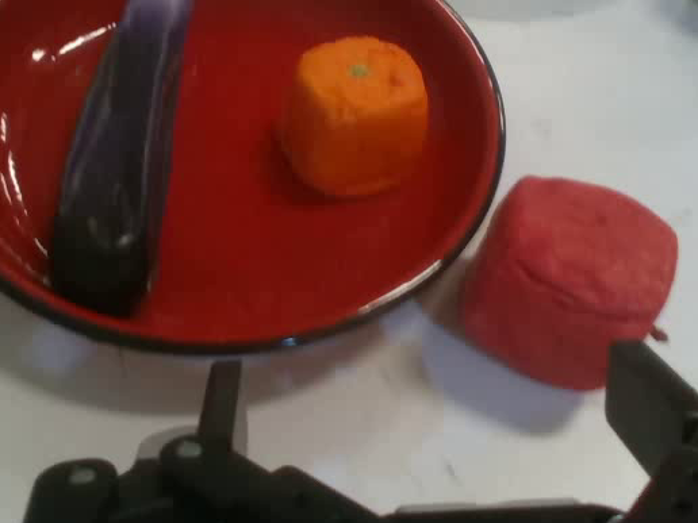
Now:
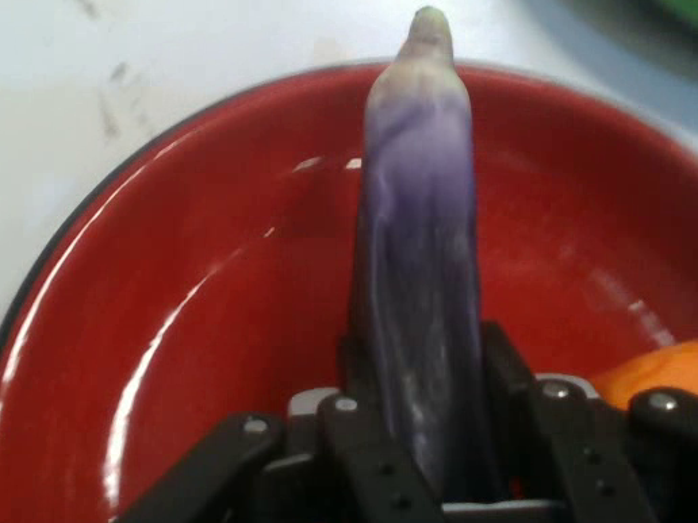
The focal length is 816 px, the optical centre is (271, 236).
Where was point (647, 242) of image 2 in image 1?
[367, 21]
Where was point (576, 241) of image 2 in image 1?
[326, 25]
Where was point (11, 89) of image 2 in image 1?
out of view
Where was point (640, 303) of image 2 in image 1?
hidden
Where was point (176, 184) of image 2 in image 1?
out of view
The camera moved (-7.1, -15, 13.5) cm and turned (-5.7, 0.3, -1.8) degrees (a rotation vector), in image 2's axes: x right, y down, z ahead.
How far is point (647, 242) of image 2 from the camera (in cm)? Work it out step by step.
Match in image 1: (367, 21)
Lens distortion: small
Corrected for the turn = (367, 21) rotated by (5.7, -0.3, 1.8) degrees = (374, -65)
Parallax in y = -65 - 242 = -307 px
Pixels from centre = -65 - 236 = -301 px
Depth = (focal length * move down - pixels from centre * move ahead) / parallax = (816 * (-15) - (-301) * 13.5) / (-307) = (-12240 - (-4063.5)) / (-307) = -8176.5 / (-307) = 26.6 cm
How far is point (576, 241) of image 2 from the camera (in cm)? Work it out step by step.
Match in image 1: (326, 25)
Lens distortion: small
Corrected for the turn = (326, 25) rotated by (5.7, -0.3, 1.8) degrees = (331, -62)
Parallax in y = -62 - 241 = -303 px
Pixels from centre = -62 - 236 = -298 px
Depth = (focal length * move down - pixels from centre * move ahead) / parallax = (816 * (-15) - (-298) * 13.5) / (-303) = (-12240 - (-4023)) / (-303) = -8217 / (-303) = 27.1 cm
